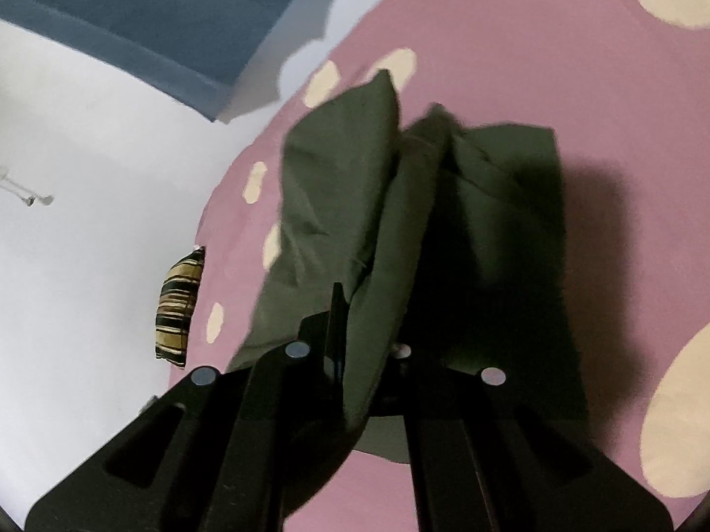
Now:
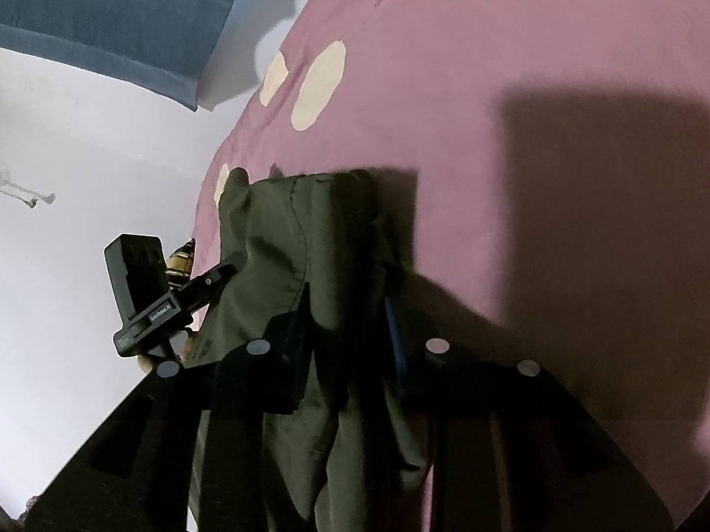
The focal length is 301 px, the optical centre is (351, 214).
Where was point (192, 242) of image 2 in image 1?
[201, 249]
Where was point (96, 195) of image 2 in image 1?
[96, 202]
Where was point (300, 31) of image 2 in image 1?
[356, 42]
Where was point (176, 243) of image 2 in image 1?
[174, 258]
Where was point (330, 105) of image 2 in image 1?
[414, 78]
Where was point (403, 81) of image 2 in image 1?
[476, 56]
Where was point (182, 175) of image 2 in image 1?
[184, 192]
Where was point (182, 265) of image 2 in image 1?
[190, 271]
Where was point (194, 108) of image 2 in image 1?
[212, 120]
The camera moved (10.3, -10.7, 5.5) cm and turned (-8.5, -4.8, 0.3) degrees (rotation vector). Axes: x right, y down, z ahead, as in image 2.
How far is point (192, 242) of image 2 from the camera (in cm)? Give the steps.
In image 1: (201, 249)
Lens distortion: too large to triangulate
Depth ≈ 83.9 cm
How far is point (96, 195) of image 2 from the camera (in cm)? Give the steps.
In image 1: (96, 202)
Lens distortion: too large to triangulate
Depth ≈ 95.5 cm
